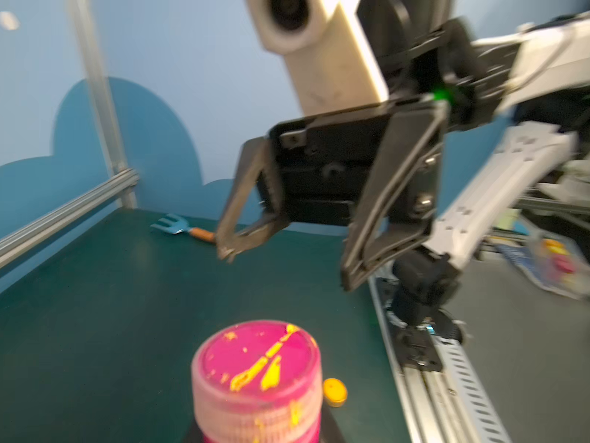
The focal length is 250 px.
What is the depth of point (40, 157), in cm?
50.4
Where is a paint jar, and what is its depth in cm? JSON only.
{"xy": [255, 387], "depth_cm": 5.9}
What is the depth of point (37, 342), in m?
0.382
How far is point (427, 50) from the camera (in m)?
0.168
